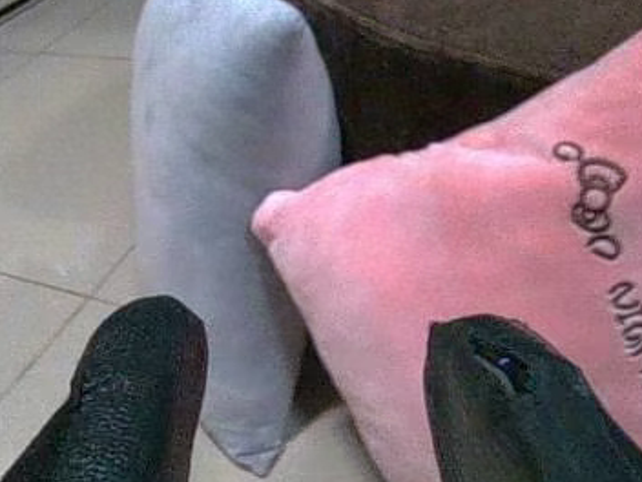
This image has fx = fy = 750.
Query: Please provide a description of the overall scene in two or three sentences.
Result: Two plush pillows, one light grey and one pink with dark embroidered lettering, rest beside a dark brown item on a pale tiled floor. The grey pillow stands upright on the left, while the pink one leans across the right side of the view. Two dark gripper fingers extend into the view from the bottom edge.
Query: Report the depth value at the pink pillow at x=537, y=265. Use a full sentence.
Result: The pink pillow at x=537, y=265 is at a depth of 15.1 in.
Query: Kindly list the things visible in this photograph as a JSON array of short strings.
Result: ["grey pillow", "pink pillow with dark embroidered lettering", "dark brown item in the background", "pale tiled floor", "two dark gripper fingers"]
